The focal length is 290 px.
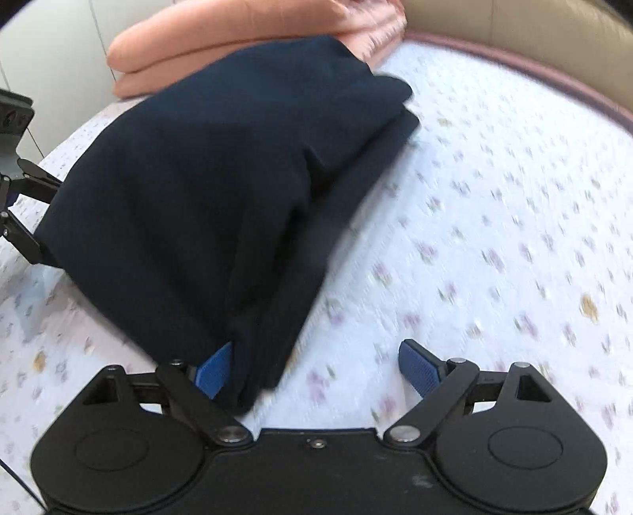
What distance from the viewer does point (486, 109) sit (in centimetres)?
29.4

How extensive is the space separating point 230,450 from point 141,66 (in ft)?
2.379

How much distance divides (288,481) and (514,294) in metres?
0.156

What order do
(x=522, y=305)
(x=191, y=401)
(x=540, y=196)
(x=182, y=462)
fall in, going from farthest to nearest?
1. (x=540, y=196)
2. (x=522, y=305)
3. (x=191, y=401)
4. (x=182, y=462)

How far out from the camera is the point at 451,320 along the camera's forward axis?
0.138 m

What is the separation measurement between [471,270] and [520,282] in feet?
0.109

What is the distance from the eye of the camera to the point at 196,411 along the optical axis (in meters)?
0.062

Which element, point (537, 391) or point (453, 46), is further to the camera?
point (453, 46)

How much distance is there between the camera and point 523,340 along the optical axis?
0.127 meters

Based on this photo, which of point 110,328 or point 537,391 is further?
point 110,328

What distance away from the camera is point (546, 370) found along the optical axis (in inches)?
4.51

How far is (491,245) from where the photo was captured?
0.542 ft

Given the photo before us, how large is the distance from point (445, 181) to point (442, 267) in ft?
0.278

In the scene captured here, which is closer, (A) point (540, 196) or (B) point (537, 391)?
(B) point (537, 391)

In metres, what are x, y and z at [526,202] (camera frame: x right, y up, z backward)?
(0.162, 0.058, -0.189)

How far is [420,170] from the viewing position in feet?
0.693

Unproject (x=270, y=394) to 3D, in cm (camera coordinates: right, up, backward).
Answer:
(-2.3, -5.3, -12.4)

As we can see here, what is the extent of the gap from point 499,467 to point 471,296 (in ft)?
0.384

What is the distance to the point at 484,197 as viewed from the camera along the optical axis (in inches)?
7.55

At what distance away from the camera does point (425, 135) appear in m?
0.244

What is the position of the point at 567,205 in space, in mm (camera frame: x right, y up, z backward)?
(215, 61, -187)

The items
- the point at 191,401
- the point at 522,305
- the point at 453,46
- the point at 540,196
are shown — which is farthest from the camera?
the point at 453,46

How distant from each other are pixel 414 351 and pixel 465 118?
286 millimetres
